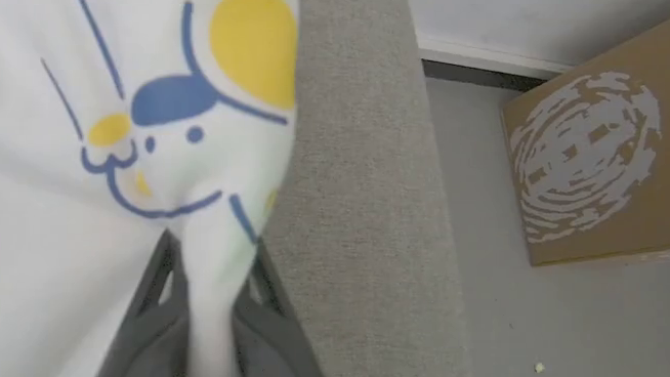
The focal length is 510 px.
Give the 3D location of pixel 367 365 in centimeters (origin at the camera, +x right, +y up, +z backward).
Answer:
(1.2, -7.0, -21.1)

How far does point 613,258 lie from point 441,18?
353 millimetres

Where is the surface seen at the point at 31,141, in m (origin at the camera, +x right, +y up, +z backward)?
(-0.071, 0.011, -0.107)

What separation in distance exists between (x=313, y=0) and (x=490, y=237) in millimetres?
559

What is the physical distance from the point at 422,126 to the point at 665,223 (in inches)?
19.08

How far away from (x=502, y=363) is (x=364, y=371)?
549 mm

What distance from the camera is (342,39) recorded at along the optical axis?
26.1 cm

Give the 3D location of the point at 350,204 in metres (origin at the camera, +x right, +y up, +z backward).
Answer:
(0.006, -0.007, -0.230)

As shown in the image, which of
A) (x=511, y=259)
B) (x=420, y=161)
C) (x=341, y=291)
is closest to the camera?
(x=341, y=291)

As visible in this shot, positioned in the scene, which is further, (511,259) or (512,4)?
(511,259)

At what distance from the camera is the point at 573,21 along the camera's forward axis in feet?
2.327

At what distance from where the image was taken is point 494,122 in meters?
0.817

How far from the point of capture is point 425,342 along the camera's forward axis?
23.4 centimetres

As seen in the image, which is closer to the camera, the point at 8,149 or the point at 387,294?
the point at 8,149

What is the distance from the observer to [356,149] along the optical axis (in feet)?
0.793

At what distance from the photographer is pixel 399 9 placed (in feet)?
0.990

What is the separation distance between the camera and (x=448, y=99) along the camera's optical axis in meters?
0.787

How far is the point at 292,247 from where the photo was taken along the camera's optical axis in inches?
8.11

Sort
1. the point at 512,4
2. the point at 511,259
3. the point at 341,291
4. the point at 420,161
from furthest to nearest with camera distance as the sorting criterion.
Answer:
the point at 511,259
the point at 512,4
the point at 420,161
the point at 341,291

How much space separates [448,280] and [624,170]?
514 millimetres

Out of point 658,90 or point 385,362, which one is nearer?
point 385,362

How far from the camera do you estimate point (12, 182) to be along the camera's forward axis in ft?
0.352
